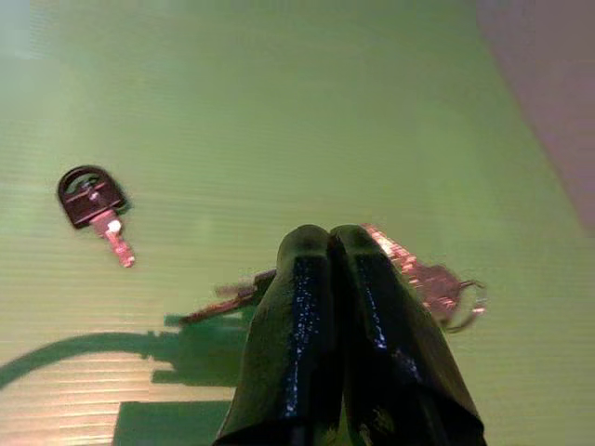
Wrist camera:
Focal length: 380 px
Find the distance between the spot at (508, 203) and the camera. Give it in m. 0.204 metres
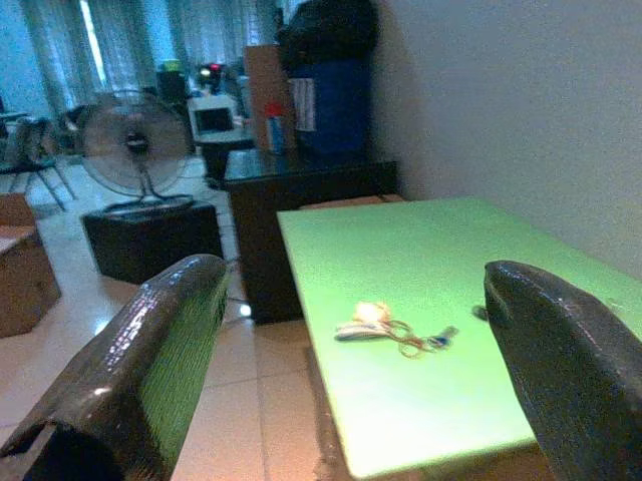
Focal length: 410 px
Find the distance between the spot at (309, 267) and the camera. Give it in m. 0.634 metres
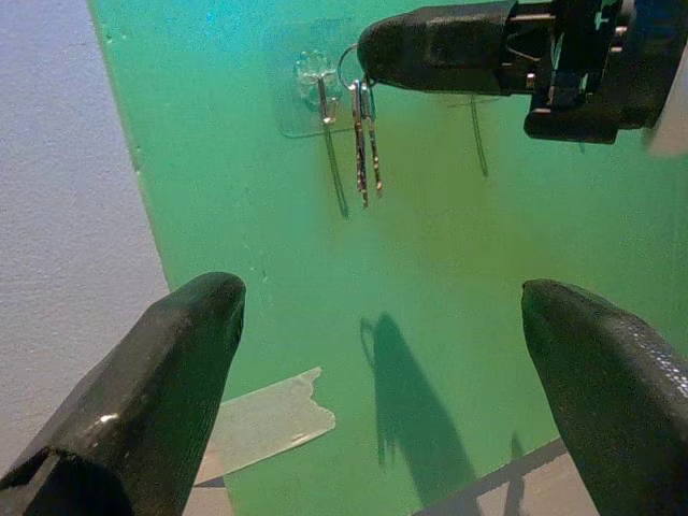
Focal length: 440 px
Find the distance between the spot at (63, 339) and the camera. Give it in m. 0.196 metres
